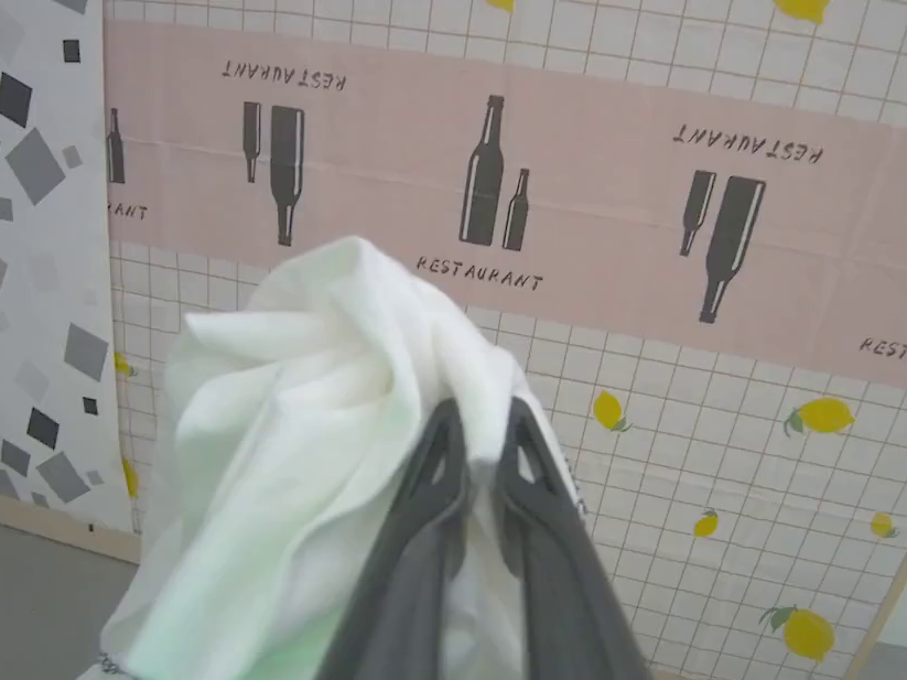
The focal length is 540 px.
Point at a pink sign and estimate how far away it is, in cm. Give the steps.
Position in the image: (798, 238)
Opposite edges: (550, 317), (595, 79)
Size in pixels = sqrt((595 - 550)**2 + (317 - 79)**2) = 242 px
Real size ~ 29.2 cm
Depth = focal length * real size / size in pixels = 540 * 29.2 / 242 = 65.2 cm
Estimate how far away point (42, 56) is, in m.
0.723
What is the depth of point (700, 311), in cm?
69.8
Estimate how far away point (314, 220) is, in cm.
73.9
